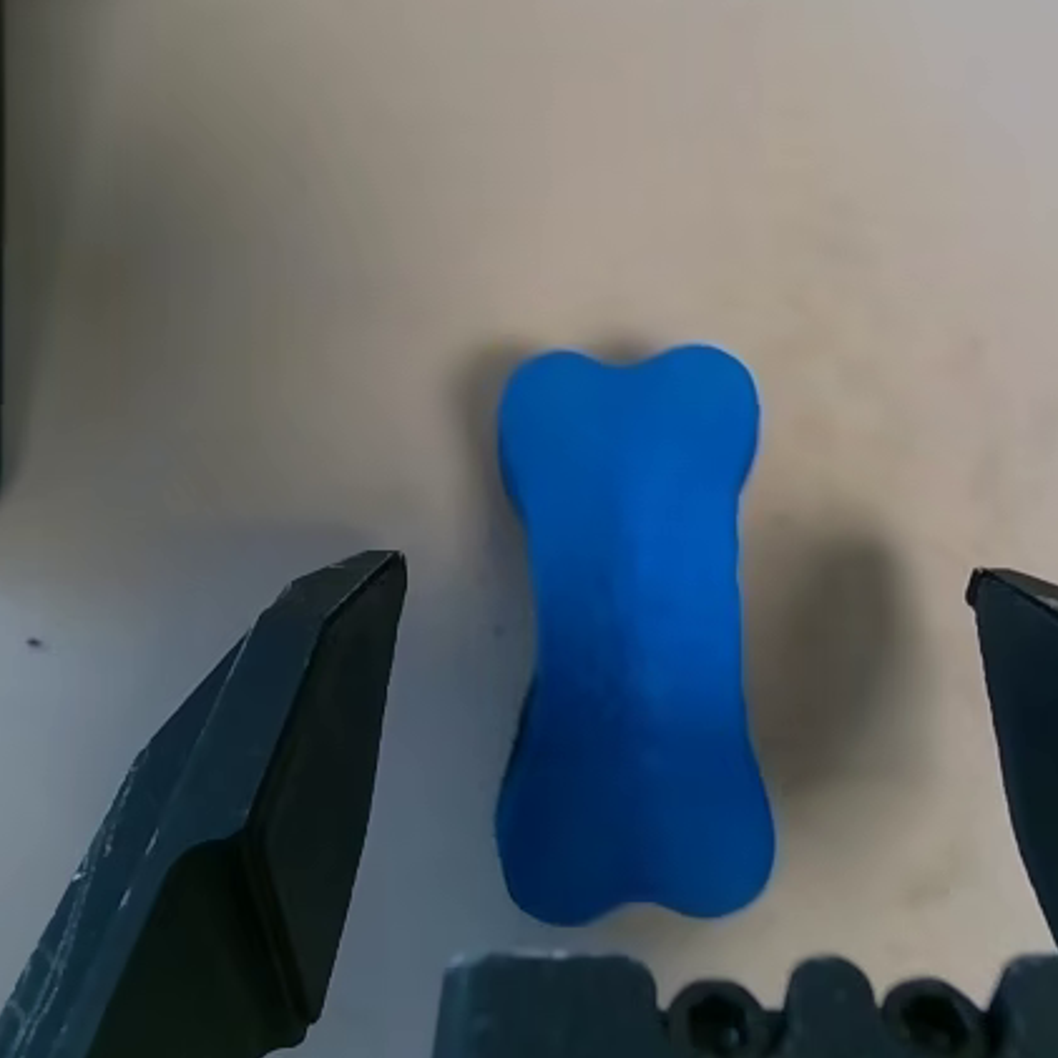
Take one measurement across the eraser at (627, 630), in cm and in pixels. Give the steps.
Physical span ≈ 6.4 cm
Endpoints: (619, 362), (637, 902)
Apparent span = √((637 - 619)² + (902 - 362)²) = 540 px
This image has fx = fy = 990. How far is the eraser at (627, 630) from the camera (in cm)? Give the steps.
Distance from the camera = focal length × physical span / apparent span = 990 × 6.4 / 540 = 11.7 cm
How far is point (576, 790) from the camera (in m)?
0.11
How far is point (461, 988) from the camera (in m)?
0.06
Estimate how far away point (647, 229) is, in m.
0.14
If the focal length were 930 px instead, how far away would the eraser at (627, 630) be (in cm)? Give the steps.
Distance from the camera = focal length × physical span / apparent span = 930 × 6.4 / 540 = 11.0 cm
